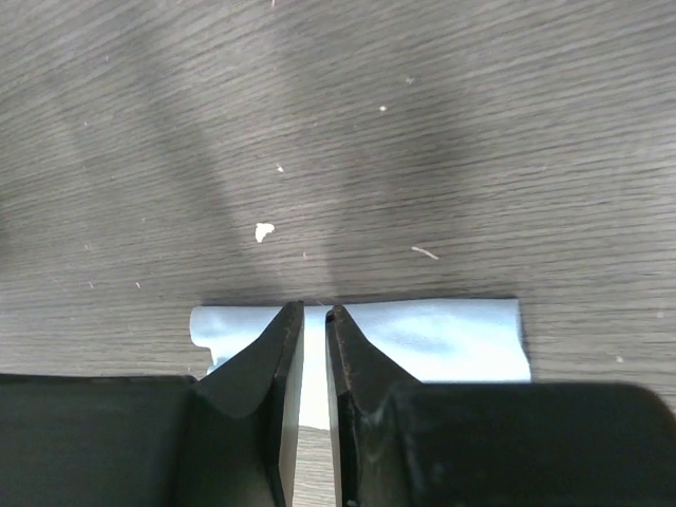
3D distance between point column 315, row 365 and point column 454, row 144 = 107 millimeters
viewer distance to point column 87, row 372 = 266 millimeters
sensor-to-point column 364, row 194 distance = 162 millimeters
